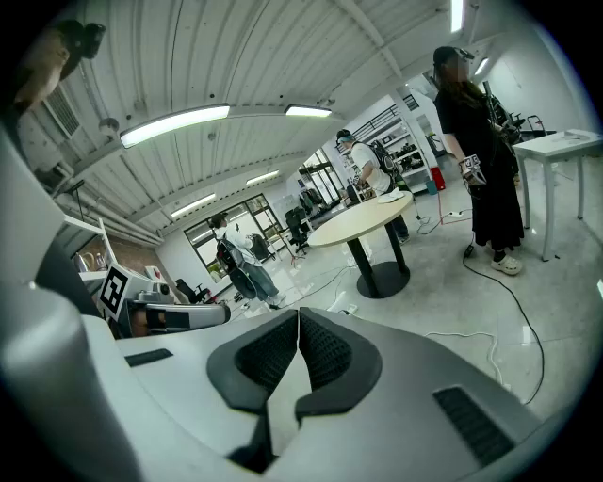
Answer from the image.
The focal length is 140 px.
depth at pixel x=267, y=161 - 157.9 in
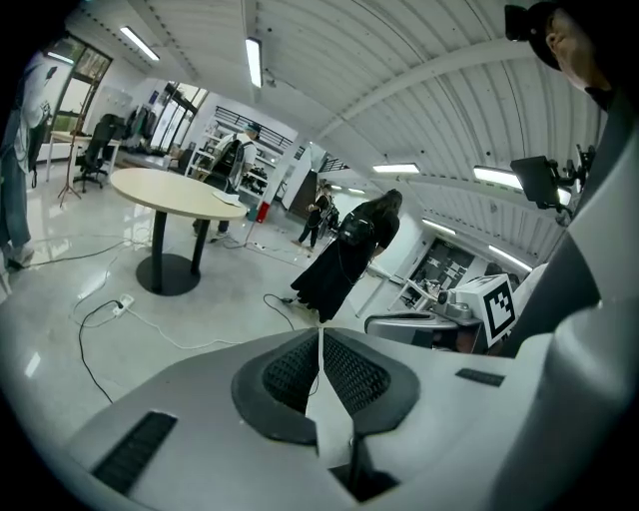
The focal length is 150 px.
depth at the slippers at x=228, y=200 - 40.3 in
